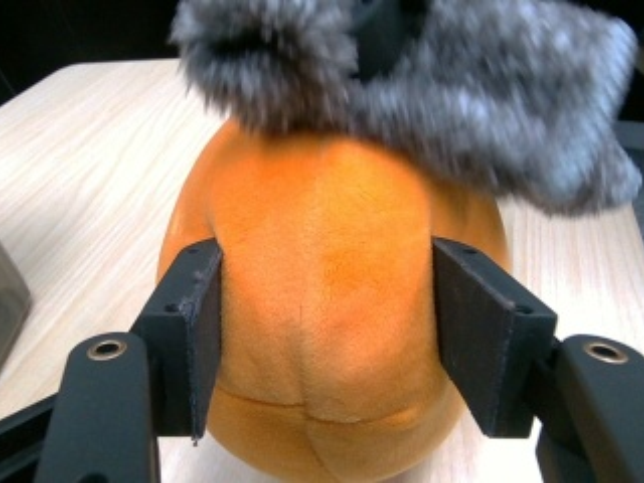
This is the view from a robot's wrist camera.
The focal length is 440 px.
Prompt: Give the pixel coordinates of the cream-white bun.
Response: I can't answer that: there isn't a cream-white bun in the photo.

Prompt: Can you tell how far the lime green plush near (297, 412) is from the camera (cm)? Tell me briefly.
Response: I'd need a view that shows the lime green plush, and this one doesn't.

